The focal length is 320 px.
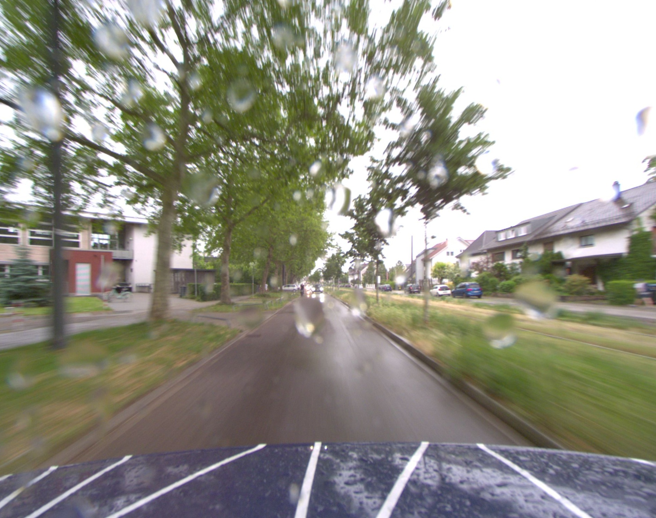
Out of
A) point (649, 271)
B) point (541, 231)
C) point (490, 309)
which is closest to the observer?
point (490, 309)

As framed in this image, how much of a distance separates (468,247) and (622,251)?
138ft

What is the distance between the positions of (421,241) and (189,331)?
7381 millimetres

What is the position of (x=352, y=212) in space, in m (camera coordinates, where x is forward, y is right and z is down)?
(16.68, 1.21, -2.34)

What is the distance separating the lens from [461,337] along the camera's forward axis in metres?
7.34

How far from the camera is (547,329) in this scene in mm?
11164

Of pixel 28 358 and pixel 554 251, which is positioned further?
pixel 554 251

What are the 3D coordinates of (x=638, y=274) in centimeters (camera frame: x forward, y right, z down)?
(2506, 2372, 127)

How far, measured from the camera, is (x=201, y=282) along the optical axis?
3273 centimetres

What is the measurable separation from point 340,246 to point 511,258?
21973mm

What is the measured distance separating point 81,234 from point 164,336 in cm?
3225

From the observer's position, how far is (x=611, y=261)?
27377 millimetres

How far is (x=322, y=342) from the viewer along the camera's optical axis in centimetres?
893

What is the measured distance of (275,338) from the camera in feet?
31.3

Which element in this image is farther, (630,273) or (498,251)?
(498,251)

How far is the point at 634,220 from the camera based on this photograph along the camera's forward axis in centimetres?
2570

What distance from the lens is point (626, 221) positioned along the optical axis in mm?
25731

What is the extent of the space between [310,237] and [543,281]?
75.4 feet

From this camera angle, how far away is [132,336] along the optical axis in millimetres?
8661

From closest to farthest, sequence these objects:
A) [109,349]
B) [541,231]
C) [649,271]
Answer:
[109,349]
[649,271]
[541,231]

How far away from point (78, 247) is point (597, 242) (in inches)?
1956

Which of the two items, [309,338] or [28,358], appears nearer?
[28,358]

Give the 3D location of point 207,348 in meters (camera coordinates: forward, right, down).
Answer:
(7.81, -3.09, 2.28)
